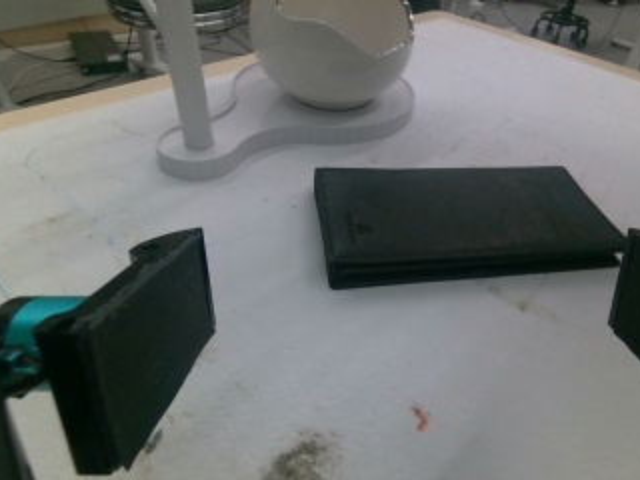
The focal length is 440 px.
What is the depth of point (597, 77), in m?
0.555
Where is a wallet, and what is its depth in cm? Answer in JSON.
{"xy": [459, 219], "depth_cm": 26.6}
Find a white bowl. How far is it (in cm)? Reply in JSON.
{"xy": [335, 51], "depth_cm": 31.2}
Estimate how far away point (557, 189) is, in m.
0.304
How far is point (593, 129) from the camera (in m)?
0.432
